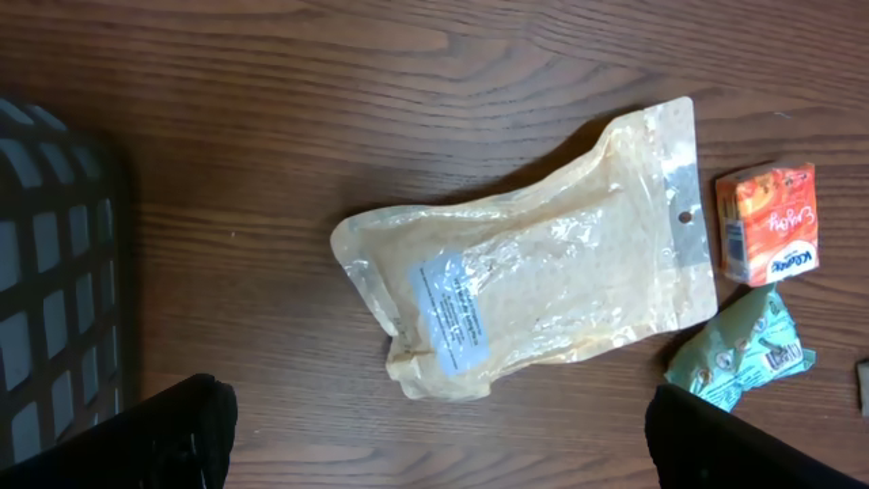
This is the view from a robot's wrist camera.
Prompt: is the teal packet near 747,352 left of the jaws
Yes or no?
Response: No

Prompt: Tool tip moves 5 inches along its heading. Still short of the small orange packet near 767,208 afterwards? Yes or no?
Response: Yes

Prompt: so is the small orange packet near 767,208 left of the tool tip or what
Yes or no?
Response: No

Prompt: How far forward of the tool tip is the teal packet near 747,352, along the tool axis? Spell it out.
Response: Seven inches

